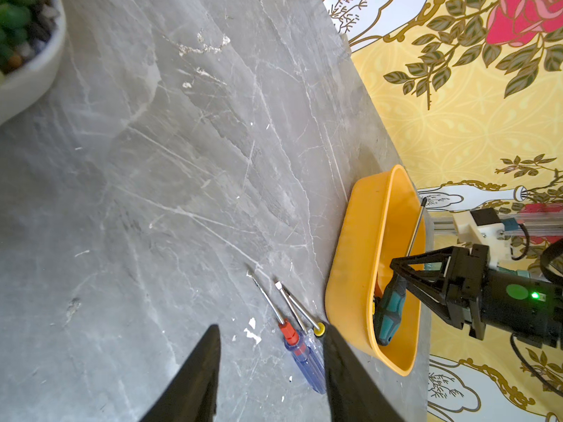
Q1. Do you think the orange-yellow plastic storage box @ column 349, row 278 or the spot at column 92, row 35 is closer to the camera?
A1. The spot at column 92, row 35

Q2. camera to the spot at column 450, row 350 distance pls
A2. 65.8 cm

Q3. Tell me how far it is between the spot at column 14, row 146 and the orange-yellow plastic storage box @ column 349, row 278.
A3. 29.4 cm

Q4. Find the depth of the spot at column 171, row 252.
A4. 16.9 cm

